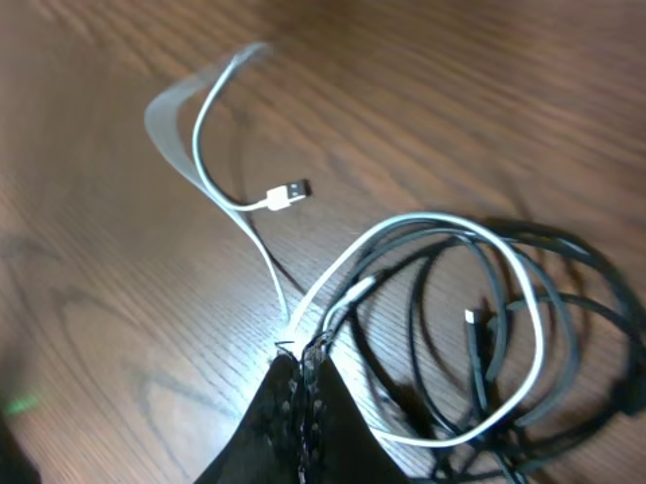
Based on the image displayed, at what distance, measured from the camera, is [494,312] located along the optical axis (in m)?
0.252

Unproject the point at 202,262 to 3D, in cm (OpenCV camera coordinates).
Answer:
(-9.0, 1.6, 32.2)

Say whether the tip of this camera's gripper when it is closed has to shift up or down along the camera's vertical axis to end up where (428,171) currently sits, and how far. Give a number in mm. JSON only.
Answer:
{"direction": "up", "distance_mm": 76}

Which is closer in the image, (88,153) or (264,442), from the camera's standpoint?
(264,442)

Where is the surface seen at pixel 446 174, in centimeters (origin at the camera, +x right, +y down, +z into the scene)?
(7.1, -4.0, 26.1)

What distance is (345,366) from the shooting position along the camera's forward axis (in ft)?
0.927

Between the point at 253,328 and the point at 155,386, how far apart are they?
10.5 cm

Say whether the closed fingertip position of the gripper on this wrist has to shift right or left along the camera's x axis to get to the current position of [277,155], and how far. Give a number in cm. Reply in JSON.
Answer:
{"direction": "left", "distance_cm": 2.4}

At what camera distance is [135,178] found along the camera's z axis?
0.346 meters

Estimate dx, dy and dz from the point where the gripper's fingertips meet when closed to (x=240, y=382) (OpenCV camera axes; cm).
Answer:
(-5.2, 6.7, 21.6)

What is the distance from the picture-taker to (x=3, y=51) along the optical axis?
0.408m

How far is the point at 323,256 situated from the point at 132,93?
213mm

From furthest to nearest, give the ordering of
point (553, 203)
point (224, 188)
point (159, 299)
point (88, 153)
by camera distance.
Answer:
point (88, 153) → point (159, 299) → point (224, 188) → point (553, 203)

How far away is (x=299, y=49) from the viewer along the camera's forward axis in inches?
11.56

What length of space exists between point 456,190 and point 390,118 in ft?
0.195

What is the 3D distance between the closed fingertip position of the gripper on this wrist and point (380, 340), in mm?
186

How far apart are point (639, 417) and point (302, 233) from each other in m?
0.206

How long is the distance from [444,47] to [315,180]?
11.0 centimetres

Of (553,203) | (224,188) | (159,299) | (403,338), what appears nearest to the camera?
(553,203)

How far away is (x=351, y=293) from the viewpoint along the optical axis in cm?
28.0

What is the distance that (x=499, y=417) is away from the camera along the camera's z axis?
9.52 inches

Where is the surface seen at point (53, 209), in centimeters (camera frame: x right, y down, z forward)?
(-24.7, -3.0, 38.1)

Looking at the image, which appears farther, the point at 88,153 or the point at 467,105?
the point at 88,153

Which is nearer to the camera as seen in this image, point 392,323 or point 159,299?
point 392,323

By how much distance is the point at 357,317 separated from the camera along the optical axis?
0.279 meters

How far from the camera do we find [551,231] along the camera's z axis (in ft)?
0.793

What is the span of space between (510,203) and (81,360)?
36.0 cm
